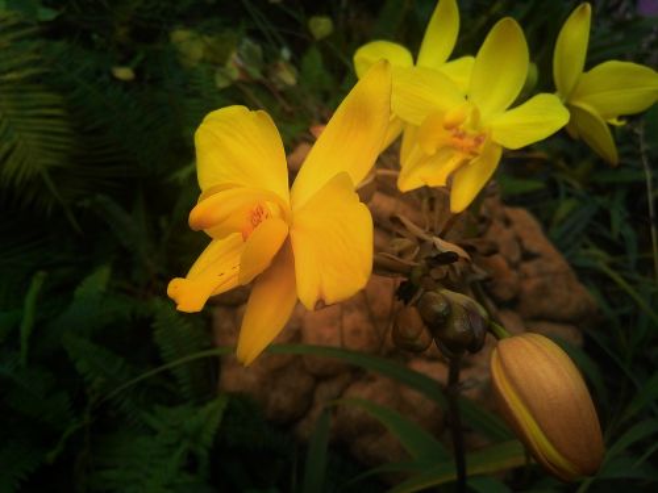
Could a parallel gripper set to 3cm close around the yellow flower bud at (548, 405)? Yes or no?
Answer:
Yes
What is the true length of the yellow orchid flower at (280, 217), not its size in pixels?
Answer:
5.9cm
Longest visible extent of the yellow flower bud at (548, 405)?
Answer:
2.7cm
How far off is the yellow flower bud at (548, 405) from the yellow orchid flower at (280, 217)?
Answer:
5.7cm
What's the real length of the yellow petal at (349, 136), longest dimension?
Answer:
3.0cm
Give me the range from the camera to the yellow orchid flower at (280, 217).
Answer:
15.7cm
